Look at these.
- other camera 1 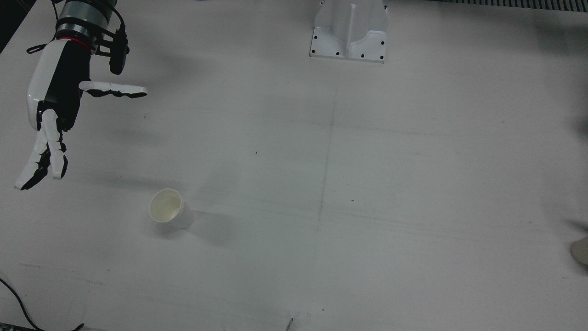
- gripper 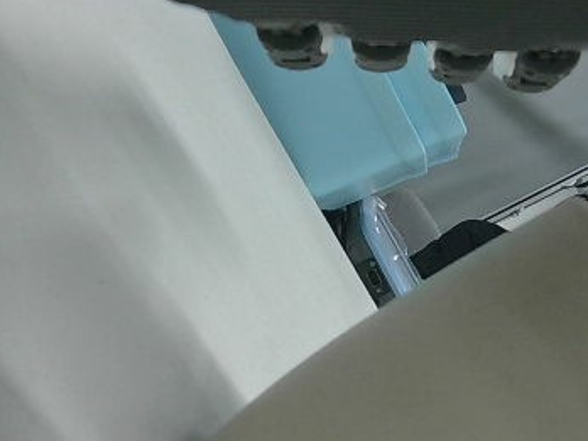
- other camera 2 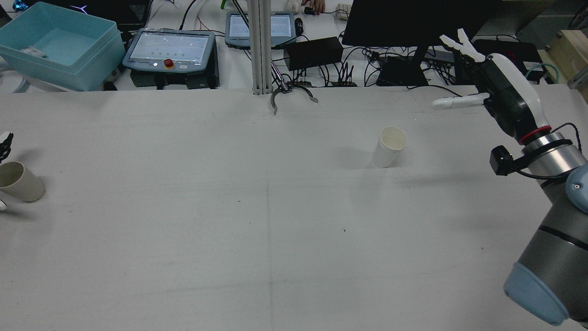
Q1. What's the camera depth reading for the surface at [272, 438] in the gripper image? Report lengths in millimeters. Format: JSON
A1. {"estimate_mm": 148}

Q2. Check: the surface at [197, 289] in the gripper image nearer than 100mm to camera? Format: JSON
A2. {"estimate": false}

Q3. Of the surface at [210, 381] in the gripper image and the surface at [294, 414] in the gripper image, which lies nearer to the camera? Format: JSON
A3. {"estimate": "surface at [294, 414] in the gripper image"}

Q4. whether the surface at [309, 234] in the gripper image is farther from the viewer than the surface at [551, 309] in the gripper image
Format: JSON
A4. {"estimate": true}

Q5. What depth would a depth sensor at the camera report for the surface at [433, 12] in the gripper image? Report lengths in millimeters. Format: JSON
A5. {"estimate_mm": 88}

